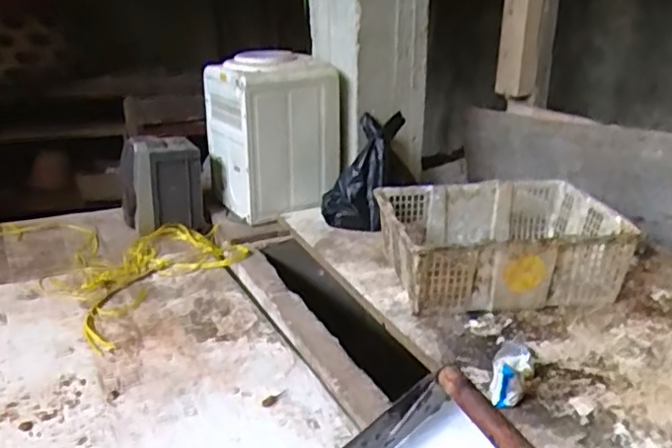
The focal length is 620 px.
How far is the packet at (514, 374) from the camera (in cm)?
100.8
